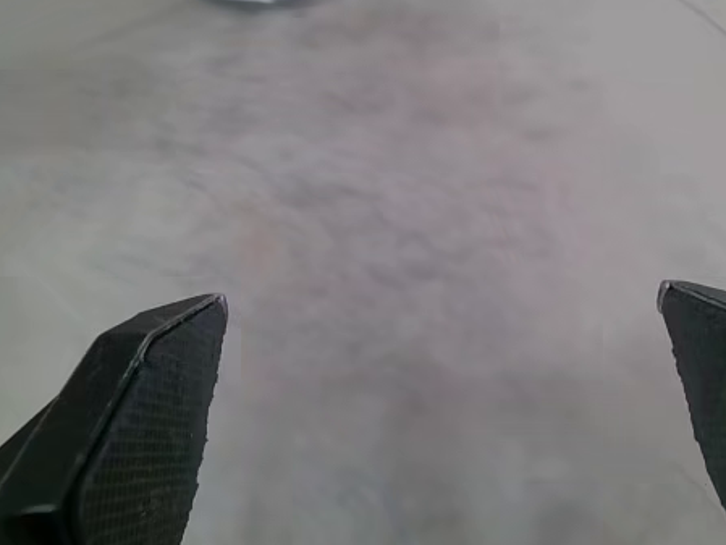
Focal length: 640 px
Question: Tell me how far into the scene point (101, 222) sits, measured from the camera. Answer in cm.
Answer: 23.6 cm

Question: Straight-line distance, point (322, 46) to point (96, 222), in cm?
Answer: 13.1 cm

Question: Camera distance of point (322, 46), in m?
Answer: 0.295 m

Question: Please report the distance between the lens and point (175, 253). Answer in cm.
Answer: 22.3 cm

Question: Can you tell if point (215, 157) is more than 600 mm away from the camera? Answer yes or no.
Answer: no

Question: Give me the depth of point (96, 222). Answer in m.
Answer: 0.236 m

